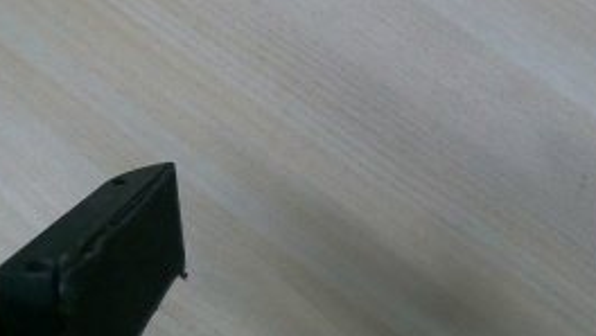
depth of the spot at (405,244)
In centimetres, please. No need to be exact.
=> The distance between the lens and the spot at (405,244) is 13 centimeters.
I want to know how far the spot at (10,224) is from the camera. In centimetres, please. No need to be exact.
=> The camera sees the spot at (10,224) at a depth of 14 centimeters.
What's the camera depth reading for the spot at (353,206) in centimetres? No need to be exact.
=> Measured from the camera, the spot at (353,206) is 13 centimeters away.
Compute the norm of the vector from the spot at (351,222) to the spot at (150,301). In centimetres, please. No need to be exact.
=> The segment joining the spot at (351,222) and the spot at (150,301) has a length of 6 centimeters.
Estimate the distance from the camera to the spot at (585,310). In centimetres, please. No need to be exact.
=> The estimated depth of the spot at (585,310) from the camera is 12 centimeters.
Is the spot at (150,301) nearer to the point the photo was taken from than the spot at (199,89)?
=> Yes
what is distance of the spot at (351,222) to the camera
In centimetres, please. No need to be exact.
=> The distance between the lens and the spot at (351,222) is 13 centimeters.
